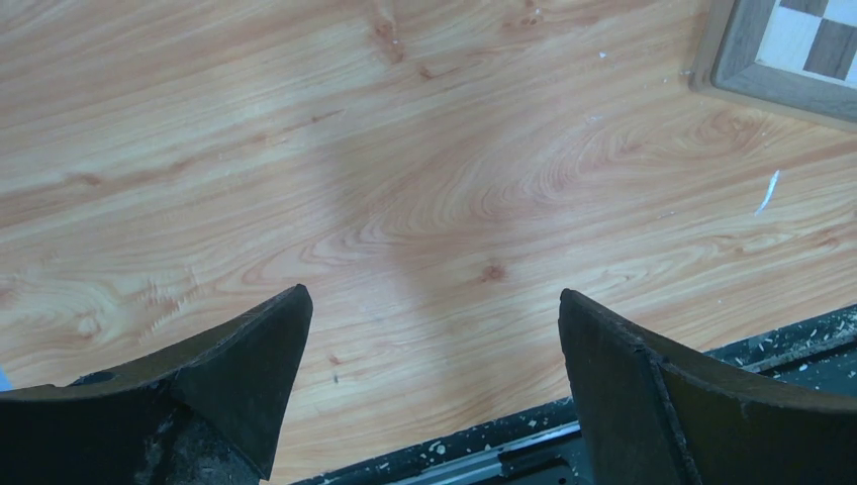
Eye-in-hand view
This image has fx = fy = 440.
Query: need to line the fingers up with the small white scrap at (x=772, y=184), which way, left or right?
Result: It's right for the small white scrap at (x=772, y=184).
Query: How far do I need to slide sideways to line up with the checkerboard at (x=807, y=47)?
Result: 0.231 m right to line up with the checkerboard at (x=807, y=47).
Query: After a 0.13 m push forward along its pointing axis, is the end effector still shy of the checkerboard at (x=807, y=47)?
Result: Yes
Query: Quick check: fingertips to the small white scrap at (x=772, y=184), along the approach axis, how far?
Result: About 0.152 m.
